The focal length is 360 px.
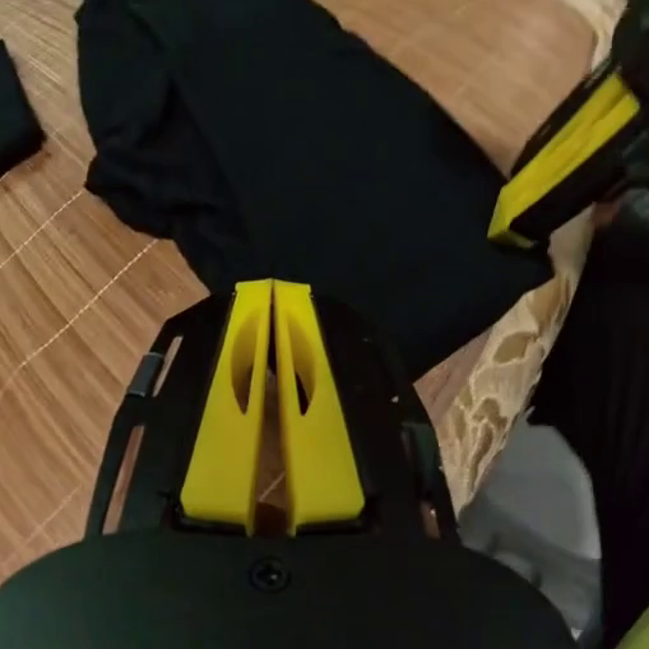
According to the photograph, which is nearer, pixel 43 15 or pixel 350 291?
pixel 350 291

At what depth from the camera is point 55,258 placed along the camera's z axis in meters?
0.199

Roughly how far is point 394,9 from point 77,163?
0.416m

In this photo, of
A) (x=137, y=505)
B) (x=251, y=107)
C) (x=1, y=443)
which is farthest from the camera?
(x=251, y=107)

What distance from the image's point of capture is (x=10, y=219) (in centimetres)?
19.8

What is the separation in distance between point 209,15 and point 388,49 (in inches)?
7.41

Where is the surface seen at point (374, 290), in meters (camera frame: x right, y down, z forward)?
(0.028, -0.019, 0.203)

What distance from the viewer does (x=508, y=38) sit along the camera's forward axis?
0.374 metres

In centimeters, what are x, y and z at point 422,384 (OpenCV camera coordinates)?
(6.2, 3.8, 22.3)

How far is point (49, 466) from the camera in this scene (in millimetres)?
167

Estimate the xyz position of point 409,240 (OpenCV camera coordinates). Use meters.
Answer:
(0.054, -0.051, 0.219)

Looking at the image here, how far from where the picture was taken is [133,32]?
9.47 inches

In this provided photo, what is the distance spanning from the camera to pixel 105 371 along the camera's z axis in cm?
18.9

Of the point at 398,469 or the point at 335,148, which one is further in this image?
the point at 335,148

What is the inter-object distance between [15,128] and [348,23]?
36.0cm

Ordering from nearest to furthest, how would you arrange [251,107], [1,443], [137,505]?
[137,505]
[1,443]
[251,107]

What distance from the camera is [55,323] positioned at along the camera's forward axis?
0.189m

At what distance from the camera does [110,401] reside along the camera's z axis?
0.186 meters

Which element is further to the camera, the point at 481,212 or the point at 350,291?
the point at 481,212

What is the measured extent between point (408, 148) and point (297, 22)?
183 millimetres

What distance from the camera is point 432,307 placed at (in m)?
0.210

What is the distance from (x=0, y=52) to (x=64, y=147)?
0.659 feet

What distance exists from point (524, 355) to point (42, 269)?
0.356 metres
